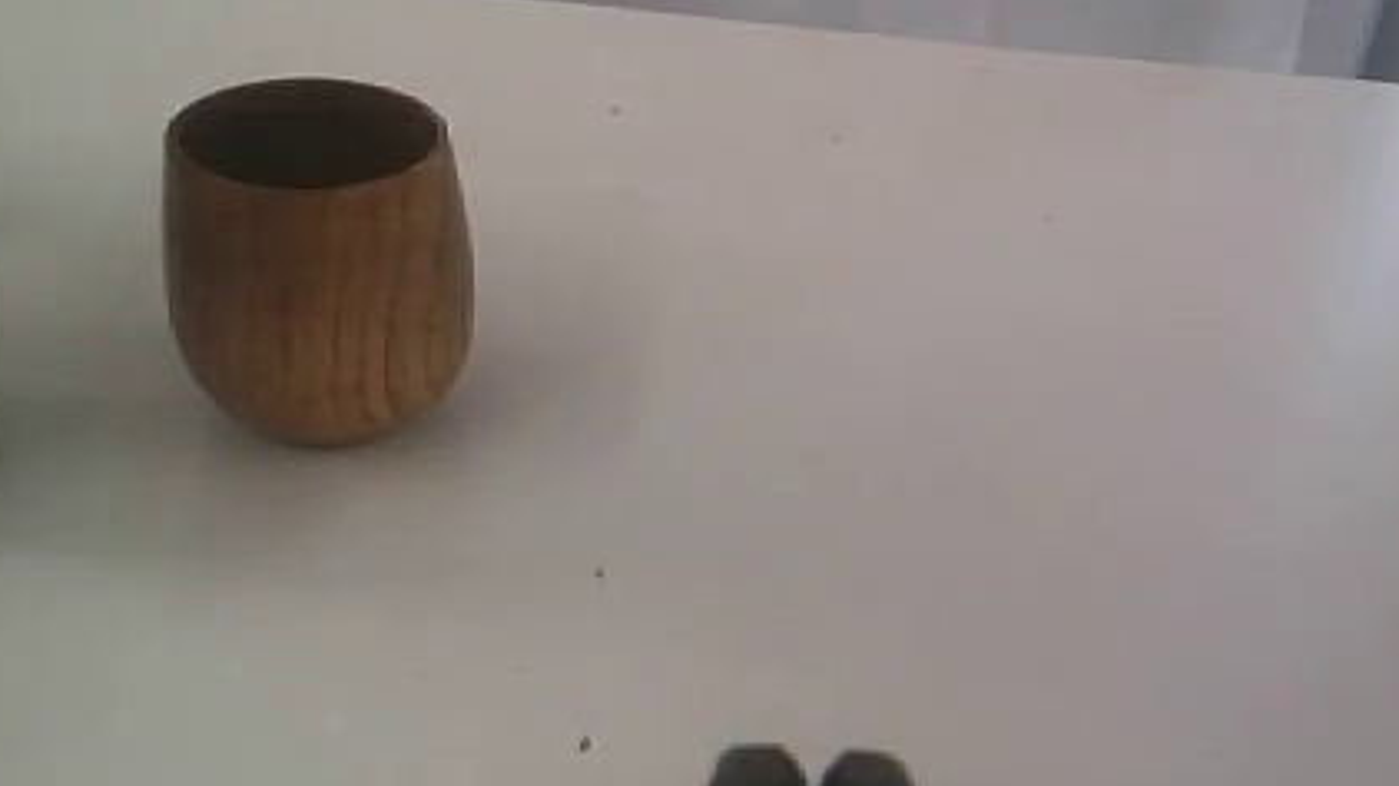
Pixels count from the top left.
1. I'm curious how wide the wooden cup is.
~7.9 cm.
